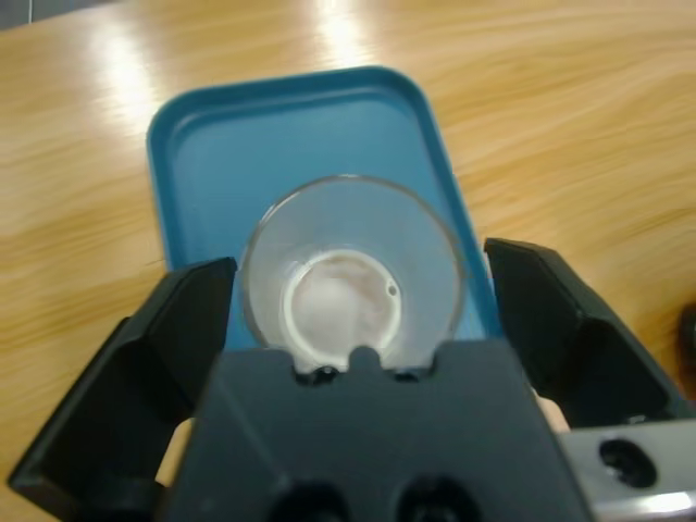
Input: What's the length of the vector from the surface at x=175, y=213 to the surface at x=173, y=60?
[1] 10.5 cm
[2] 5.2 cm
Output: 1
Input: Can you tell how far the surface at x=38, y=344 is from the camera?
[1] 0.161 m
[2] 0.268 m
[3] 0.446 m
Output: 1
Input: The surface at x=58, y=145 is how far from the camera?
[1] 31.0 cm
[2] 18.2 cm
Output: 2
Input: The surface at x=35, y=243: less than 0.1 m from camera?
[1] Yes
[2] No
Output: 2
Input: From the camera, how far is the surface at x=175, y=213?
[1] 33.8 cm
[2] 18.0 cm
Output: 2
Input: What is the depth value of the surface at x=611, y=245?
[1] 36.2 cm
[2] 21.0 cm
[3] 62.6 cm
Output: 2
